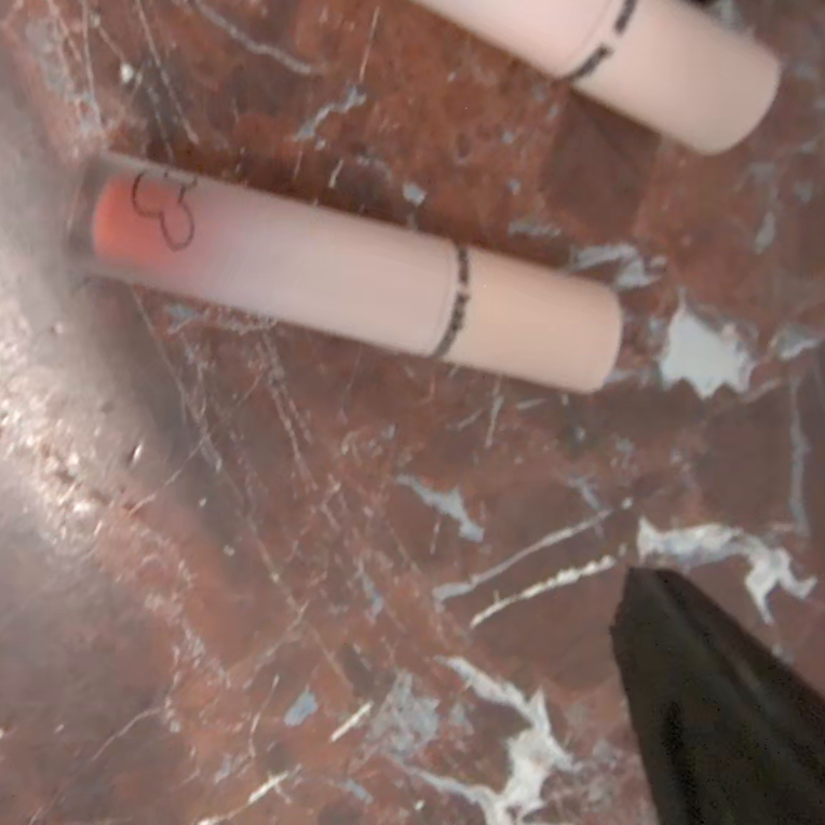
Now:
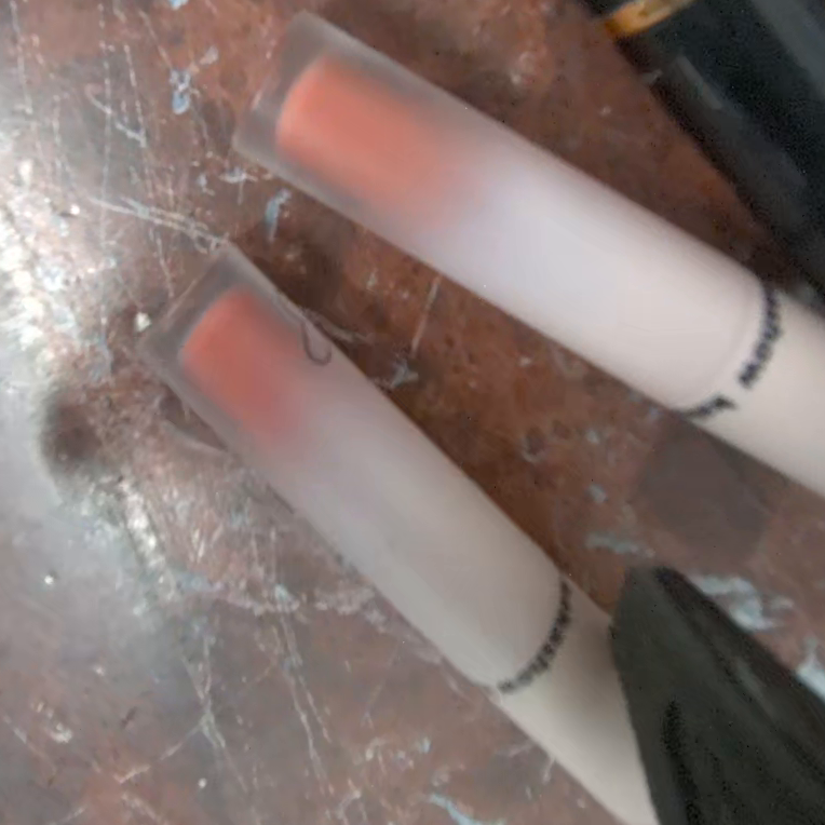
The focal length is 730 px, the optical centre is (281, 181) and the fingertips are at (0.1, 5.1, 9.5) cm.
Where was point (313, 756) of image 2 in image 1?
[298, 458]
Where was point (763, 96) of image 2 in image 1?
out of view
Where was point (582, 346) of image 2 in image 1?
[492, 32]
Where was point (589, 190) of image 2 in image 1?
out of view
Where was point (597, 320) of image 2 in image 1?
out of view
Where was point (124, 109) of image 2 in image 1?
out of view
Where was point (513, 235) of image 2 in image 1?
out of view
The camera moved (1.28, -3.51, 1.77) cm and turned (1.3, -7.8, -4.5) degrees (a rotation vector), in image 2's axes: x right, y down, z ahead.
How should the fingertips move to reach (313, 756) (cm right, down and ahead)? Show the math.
In image 1: (298, 458)
Lens distortion: small
Corrected for the turn = (298, 458) rotated by (-1.3, 7.8, 4.5) degrees = (376, 485)
Parallax in y = 485 - 756 = -271 px
Pixels from centre = 485 - 181 = 304 px
Depth = (focal length · move down - pixels from centre · move ahead) / parallax = (730 · (-3.51) - 304 · 1.77) / (-271) = (-2562.3 - 538.08) / (-271) = -3100.38 / (-271) = 11.4 cm
Right of the camera ≈ 0.5 cm
Down from the camera ≈ 8.4 cm
Offset = (right, down, depth) - fingertips = (0.5, 8.4, 11.4) - (0.1, 5.1, 9.5) = (0.4, 3.3, 1.9) cm
Between the fingers? no
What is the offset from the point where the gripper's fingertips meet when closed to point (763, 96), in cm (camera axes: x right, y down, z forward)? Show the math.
In image 1: out of view, so can't triangulate
Estimated depth ≈ 7.8 cm
Right of the camera = (x - centre x) · depth / focal length = (763 - 281) · 7.8 / 730 = 5.2 cm
Down from the camera = (y - centre y) · depth / focal length = (96 - 181) · 7.8 / 730 = -0.9 cm
Offset = (right, down, depth) - fingertips = (5.2, -0.9, 7.8) - (0.1, 5.1, 9.5) = (5.1, -6.0, -1.7) cm
Between the fingers? no
